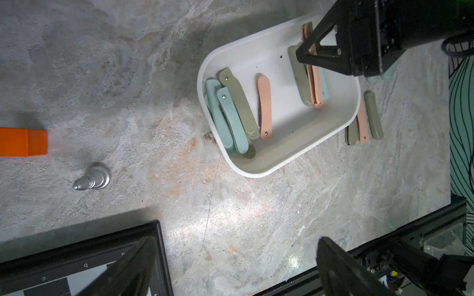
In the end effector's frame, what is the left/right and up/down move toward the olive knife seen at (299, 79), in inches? right: 4.5 in and up: 2.4 in
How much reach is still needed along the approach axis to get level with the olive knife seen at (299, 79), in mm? 253 mm
